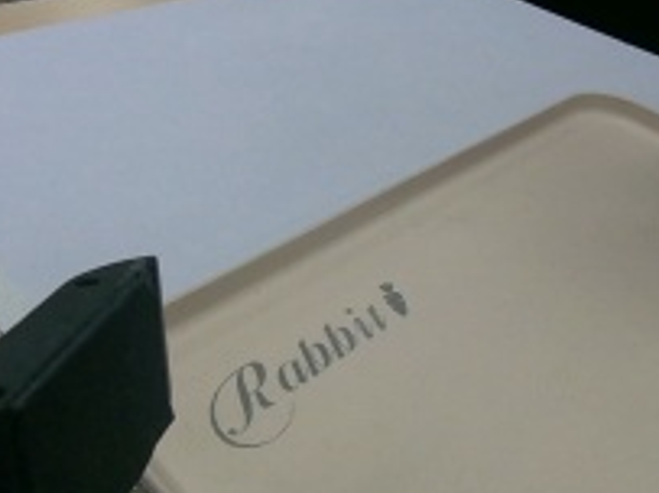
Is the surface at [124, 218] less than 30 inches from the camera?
yes

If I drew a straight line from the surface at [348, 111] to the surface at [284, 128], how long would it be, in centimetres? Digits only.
4.7

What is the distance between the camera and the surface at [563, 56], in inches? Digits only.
20.9

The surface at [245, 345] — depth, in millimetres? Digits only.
266

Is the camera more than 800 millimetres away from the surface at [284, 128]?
no

